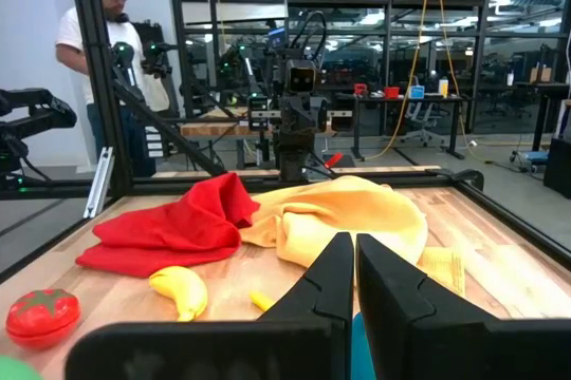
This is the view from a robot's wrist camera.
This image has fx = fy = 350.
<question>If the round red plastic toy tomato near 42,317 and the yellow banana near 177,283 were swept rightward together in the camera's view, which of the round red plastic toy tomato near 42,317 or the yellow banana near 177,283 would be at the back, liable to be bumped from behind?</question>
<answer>the round red plastic toy tomato</answer>
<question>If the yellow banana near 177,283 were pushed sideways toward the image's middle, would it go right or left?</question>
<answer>right</answer>
